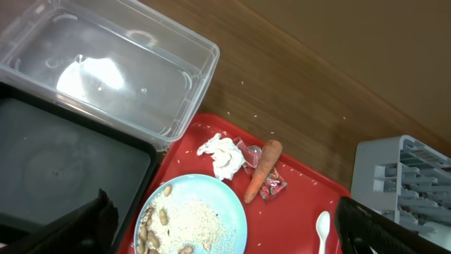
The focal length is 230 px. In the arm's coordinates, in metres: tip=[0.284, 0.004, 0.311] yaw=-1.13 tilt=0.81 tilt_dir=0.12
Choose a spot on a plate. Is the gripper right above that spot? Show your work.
Plate: pixel (218, 195)
Spot straight below the gripper: (166, 201)
Error right in the picture ≈ 0.090 m
Error up in the picture ≈ 0.011 m
Picture right, in the arm's axes = (cos(yaw), sin(yaw)) = (cos(-1.13), sin(-1.13)) = (0.427, -0.904)
Picture up, in the arm's axes = (-sin(yaw), cos(yaw)) = (0.904, 0.427)
Move = error right · picture right + error up · picture up = 0.090 · (0.427, -0.904) + 0.011 · (0.904, 0.427) = (0.048, -0.077) m
Target = tip + move = (0.284, 0.004) + (0.048, -0.077) = (0.332, -0.073) m
Length of the move = √(0.048² + (-0.077)²) = 0.091 m
Lined up (within 0.02 m)? 0.091 ≥ 0.02, so no
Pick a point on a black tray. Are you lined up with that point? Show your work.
Black tray: pixel (64, 169)
Spot straight below the gripper: (166, 201)
Error right in the picture ≈ -0.159 m
Error up in the picture ≈ 0.045 m
Picture right, in the arm's axes = (cos(yaw), sin(yaw)) = (cos(-1.13), sin(-1.13)) = (0.427, -0.904)
Picture up, in the arm's axes = (-sin(yaw), cos(yaw)) = (0.904, 0.427)
Move = error right · picture right + error up · picture up = -0.159 · (0.427, -0.904) + 0.045 · (0.904, 0.427) = (-0.027, 0.163) m
Target = tip + move = (0.284, 0.004) + (-0.027, 0.163) = (0.257, 0.167) m
Length of the move = √((-0.027)² + 0.163²) = 0.165 m
Lined up (within 0.02 m)? 0.165 ≥ 0.02, so no
